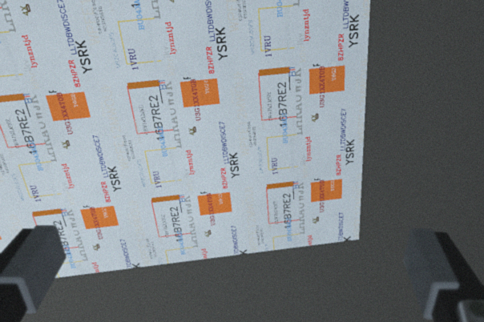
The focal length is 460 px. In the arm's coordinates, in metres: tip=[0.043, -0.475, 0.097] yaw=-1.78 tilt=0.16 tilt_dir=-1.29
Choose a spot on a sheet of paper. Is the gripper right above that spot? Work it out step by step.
Sheet of paper: at (181, 126)
Spot straight below the gripper: (212, 76)
Gap right in the picture ≈ -0.022 m
Gap up in the picture ≈ -0.032 m
Picture right, in the arm's axes = (cos(yaw), sin(yaw)) = (cos(-1.78), sin(-1.78)) = (-0.208, -0.978)
Picture up, in the arm's axes = (-sin(yaw), cos(yaw)) = (0.978, -0.208)
Move = gap right × picture right + gap up × picture up = -0.022 × (-0.208, -0.978) + (-0.032) × (0.978, -0.208) = (-0.027, 0.028) m
New position = tip + move = (0.043, -0.475) + (-0.027, 0.028) = (0.016, -0.447) m
Distance to move = √((-0.027)² + 0.028²) = 0.039 m
Lined up (within 0.02 m)? 0.039 ≥ 0.02, so no
